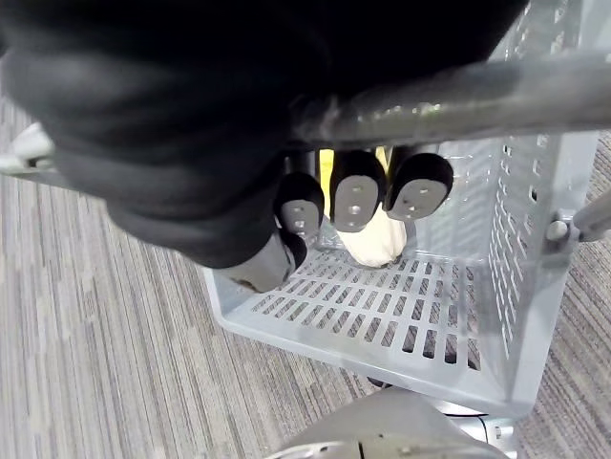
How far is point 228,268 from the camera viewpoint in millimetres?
85

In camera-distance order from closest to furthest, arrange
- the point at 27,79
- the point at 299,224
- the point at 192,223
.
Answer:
the point at 27,79, the point at 192,223, the point at 299,224

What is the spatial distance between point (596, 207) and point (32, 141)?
198 mm

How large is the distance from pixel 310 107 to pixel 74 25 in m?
0.04

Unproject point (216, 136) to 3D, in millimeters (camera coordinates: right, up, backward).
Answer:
(-14, 18, -49)

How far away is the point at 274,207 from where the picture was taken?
0.09 metres

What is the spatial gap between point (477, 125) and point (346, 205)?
0.173 feet

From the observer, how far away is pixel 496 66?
0.05 m

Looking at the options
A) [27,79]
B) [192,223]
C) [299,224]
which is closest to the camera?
[27,79]

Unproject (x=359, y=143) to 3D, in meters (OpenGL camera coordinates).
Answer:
(0.014, 0.022, -0.064)

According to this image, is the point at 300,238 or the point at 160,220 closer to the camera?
the point at 160,220

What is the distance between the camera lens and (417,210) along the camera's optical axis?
0.10 metres

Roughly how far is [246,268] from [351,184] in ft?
0.14

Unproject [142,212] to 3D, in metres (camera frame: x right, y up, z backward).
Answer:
(-0.032, 0.006, -0.060)

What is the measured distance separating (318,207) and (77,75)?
0.239 ft

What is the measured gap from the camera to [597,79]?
0.136 feet

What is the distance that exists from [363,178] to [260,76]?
5.1cm

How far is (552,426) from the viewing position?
198mm

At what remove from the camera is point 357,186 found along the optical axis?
9.5cm

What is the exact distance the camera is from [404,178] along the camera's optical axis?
3.65 inches

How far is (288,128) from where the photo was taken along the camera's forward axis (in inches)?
2.38

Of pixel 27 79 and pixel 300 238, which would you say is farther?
pixel 300 238

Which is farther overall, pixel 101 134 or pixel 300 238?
pixel 300 238
